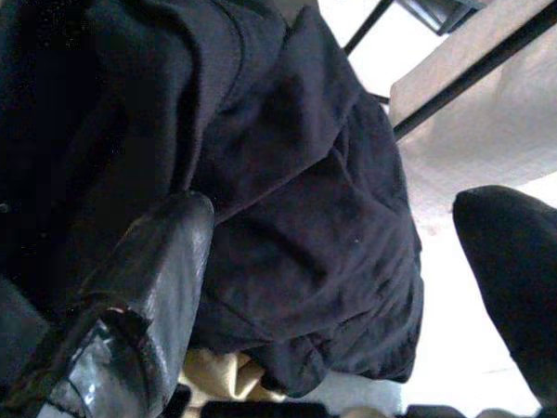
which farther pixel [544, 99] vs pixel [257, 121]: Pixel [544, 99]
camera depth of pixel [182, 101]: 101 mm
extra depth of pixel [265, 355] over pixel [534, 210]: 128 mm
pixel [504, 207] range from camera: 87 mm
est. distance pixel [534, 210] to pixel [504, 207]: 7 mm
